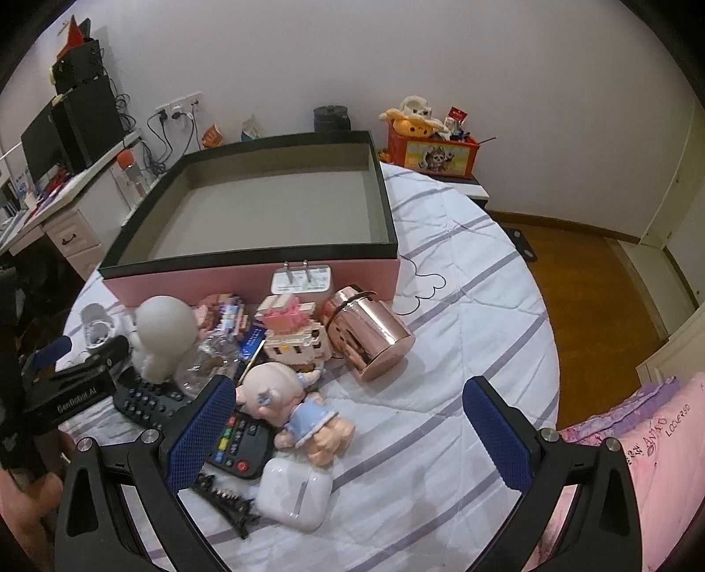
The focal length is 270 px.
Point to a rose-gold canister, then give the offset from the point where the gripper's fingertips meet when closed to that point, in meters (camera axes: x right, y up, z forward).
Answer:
(368, 336), offset (0.011, 0.015, 0.033)

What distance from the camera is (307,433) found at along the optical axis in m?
0.140

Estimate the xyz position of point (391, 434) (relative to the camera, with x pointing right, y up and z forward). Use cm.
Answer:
(2.8, -8.5, 15.7)

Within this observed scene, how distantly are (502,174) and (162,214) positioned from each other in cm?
146.0

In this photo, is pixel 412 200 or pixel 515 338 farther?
pixel 412 200

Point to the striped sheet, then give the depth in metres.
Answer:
(463, 334), 0.198 metres

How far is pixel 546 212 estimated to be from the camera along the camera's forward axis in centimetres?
132.2

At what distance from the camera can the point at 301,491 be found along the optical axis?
125 millimetres

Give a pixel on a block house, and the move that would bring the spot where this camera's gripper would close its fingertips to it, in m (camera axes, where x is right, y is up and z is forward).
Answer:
(294,337), offset (-0.034, 0.014, 0.039)

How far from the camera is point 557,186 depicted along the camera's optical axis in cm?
115.5

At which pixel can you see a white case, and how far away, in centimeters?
(292, 495), 12.3 centimeters

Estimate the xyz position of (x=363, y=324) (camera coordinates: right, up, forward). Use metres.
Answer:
(0.010, -0.014, 0.165)

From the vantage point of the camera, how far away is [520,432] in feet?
0.211

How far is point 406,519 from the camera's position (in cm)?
12.3

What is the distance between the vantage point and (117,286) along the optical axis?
0.640ft

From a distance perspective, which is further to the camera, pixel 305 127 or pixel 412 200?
pixel 305 127

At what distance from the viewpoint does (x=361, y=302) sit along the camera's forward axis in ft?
0.564

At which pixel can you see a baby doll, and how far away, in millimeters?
(287, 409), 151 millimeters

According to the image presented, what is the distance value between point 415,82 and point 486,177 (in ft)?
2.031

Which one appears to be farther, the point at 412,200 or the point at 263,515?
the point at 412,200

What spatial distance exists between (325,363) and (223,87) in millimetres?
1166

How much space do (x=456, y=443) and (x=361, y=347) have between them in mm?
92

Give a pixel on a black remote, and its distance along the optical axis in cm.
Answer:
(235, 445), 14.6 cm
